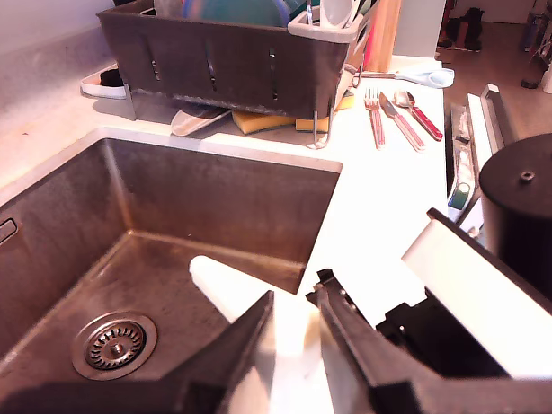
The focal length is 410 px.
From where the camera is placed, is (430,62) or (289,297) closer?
(289,297)

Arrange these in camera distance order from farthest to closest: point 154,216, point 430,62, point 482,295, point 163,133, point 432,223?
point 430,62
point 154,216
point 163,133
point 432,223
point 482,295

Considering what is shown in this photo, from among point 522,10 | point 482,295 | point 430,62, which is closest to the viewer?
point 482,295

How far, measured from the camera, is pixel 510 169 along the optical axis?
0.183m

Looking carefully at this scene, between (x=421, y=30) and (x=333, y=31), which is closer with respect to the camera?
(x=333, y=31)

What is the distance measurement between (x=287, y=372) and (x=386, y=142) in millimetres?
531

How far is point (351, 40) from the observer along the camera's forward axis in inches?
20.05

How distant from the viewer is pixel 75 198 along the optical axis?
0.635 m

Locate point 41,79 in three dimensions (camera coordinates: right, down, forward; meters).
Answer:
(-0.385, -0.210, 0.688)

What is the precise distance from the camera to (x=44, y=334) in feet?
1.938

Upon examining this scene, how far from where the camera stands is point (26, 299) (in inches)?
22.69

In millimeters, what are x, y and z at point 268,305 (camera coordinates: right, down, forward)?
(-2, 29, 117)

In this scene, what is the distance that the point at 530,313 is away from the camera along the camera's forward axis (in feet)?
0.430

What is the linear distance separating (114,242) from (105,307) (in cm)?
14.4

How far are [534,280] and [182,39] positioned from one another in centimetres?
50.8

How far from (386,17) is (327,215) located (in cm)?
57.3

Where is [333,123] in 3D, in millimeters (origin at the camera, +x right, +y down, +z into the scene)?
(94, -138, 670)

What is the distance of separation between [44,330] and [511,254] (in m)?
0.626

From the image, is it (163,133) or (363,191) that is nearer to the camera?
(363,191)

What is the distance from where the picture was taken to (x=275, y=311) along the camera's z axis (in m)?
0.136

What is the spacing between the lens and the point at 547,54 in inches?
149.61

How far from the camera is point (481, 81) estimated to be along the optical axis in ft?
11.598

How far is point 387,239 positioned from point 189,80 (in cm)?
36.3
